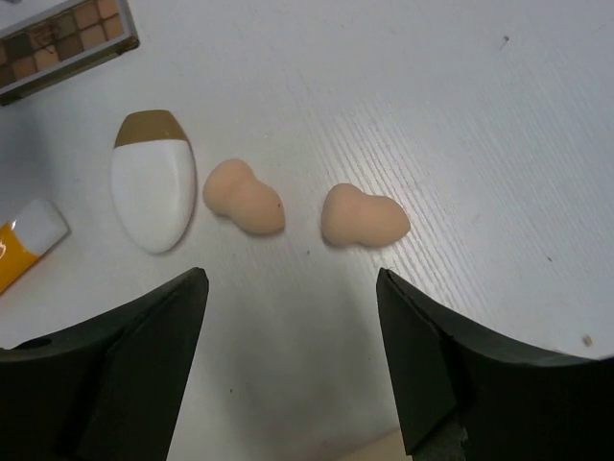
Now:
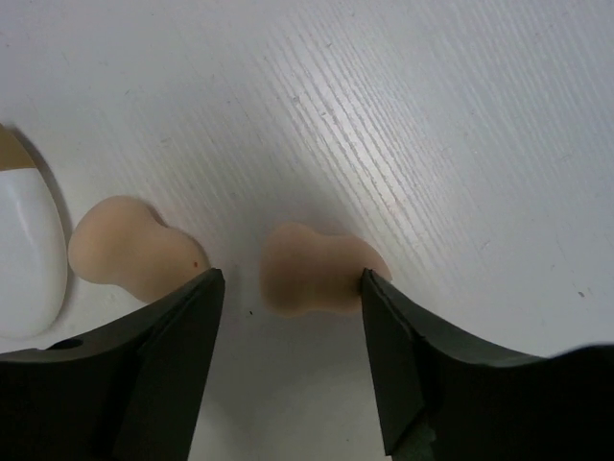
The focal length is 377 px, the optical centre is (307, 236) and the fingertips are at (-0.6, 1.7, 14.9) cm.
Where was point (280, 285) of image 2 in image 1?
[333, 225]
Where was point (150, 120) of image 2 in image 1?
[259, 122]
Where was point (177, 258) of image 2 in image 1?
[267, 202]
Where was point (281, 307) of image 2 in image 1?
[334, 241]
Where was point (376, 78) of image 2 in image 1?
[406, 105]
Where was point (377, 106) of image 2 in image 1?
[405, 121]
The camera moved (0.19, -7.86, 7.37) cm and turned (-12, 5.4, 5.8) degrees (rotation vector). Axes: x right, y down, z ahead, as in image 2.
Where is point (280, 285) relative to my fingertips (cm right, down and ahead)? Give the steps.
Match in image 1: (333, 225)
Lens distortion: small
Without the rotation = (333, 225) rotated by (12, -5.4, -5.8) degrees = (292, 144)
Shift in y = 144 − 285 = -141 px
Pixels from centre = 144 − 236 = -92 px
Depth = (focal length × move down − pixels from centre × move ahead) ÷ shift = (377 × (-7.86) − (-92) × 7.37) ÷ (-141) = (-2963.22 − (-678.04)) ÷ (-141) = -2285.18 ÷ (-141) = 16.2 cm
Right of the camera = (x − centre x) × depth ÷ focal length = (280 − 307) × 16.2 ÷ 377 = -1.2 cm
Down from the camera = (y − centre y) × depth ÷ focal length = (285 − 236) × 16.2 ÷ 377 = 2.1 cm
Offset = (right, down, depth) − fingertips = (-1.2, 2.1, 16.2) − (-0.6, 1.7, 14.9) = (-0.6, 0.4, 1.3) cm
If I closed now, would that point be between the fingertips? maybe
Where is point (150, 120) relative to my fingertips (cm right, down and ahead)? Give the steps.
Match in image 1: (259, 122)
Lens distortion: small
Without the rotation = (259, 122) rotated by (12, -5.4, -5.8) degrees = (199, 34)
Shift in y = 34 − 120 = -86 px
Pixels from centre = 34 − 236 = -202 px
Depth = (focal length × move down − pixels from centre × move ahead) ÷ shift = (377 × (-7.86) − (-202) × 7.37) ÷ (-86) = (-2963.22 − (-1488.74)) ÷ (-86) = -1474.48 ÷ (-86) = 17.1 cm
Right of the camera = (x − centre x) × depth ÷ focal length = (150 − 307) × 17.1 ÷ 377 = -7.1 cm
Down from the camera = (y − centre y) × depth ÷ focal length = (120 − 236) × 17.1 ÷ 377 = -5.3 cm
Offset = (right, down, depth) − fingertips = (-7.1, -5.3, 17.1) − (-0.6, 1.7, 14.9) = (-6.5, -7.0, 2.2) cm
If I closed now, would that point be between the fingertips? no
